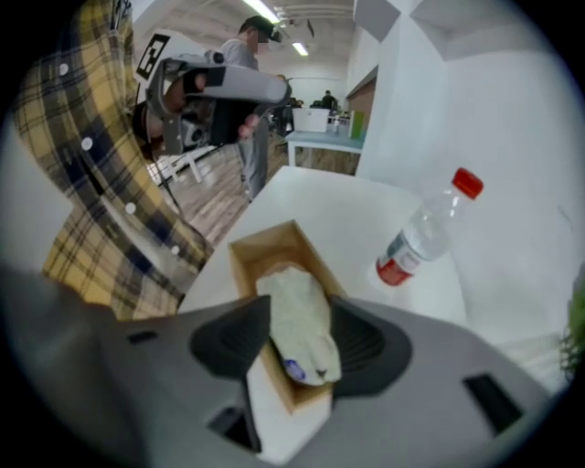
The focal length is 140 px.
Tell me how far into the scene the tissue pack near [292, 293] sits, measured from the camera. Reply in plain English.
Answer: Along the camera's viewing axis, the tissue pack near [292, 293] is 15.3 cm out.
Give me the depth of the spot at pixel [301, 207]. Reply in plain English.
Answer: The spot at pixel [301, 207] sits 37.7 cm from the camera.
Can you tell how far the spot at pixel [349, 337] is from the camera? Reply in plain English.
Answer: The scene depth at the spot at pixel [349, 337] is 6.9 cm.
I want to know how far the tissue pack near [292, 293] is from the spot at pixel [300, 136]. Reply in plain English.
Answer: The straight-line distance between the tissue pack near [292, 293] and the spot at pixel [300, 136] is 124.7 cm.
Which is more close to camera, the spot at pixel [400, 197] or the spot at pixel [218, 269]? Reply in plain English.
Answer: In the comparison between the spot at pixel [400, 197] and the spot at pixel [218, 269], the closer to the camera is the spot at pixel [218, 269].
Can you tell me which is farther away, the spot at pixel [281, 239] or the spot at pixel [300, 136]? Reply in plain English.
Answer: In terms of distance to the camera, between the spot at pixel [281, 239] and the spot at pixel [300, 136] the larger belongs to the spot at pixel [300, 136].
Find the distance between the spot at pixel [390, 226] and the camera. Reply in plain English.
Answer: The distance between the camera and the spot at pixel [390, 226] comes out to 33.0 cm.
